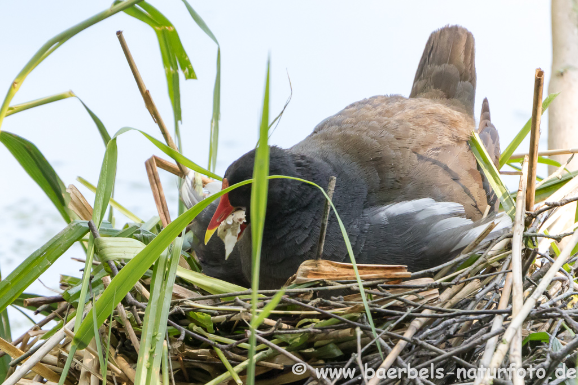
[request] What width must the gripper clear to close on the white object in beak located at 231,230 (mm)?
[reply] I'd say 12 mm.
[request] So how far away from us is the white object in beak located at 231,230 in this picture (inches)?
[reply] I'd say 15 in.
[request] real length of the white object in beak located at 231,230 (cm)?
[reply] It comes to about 3 cm.
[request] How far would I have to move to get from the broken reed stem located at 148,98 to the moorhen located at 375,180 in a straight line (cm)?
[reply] Somewhere around 13 cm.
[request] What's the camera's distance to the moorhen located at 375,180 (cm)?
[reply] Looks like 39 cm.
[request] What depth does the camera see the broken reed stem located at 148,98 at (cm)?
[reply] Somewhere near 39 cm.
